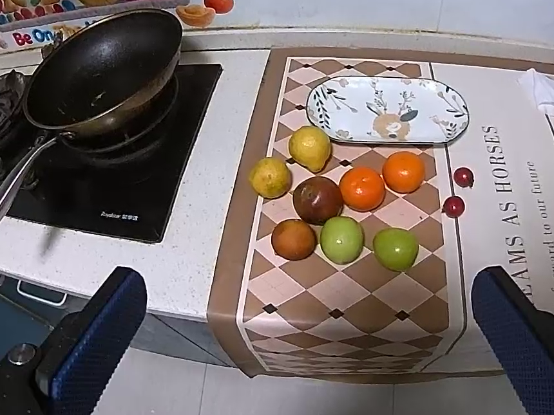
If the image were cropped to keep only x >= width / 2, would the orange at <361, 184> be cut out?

no

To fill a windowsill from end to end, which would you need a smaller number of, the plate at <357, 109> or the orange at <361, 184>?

the plate

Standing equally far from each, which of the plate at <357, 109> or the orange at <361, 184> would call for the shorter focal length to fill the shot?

the plate

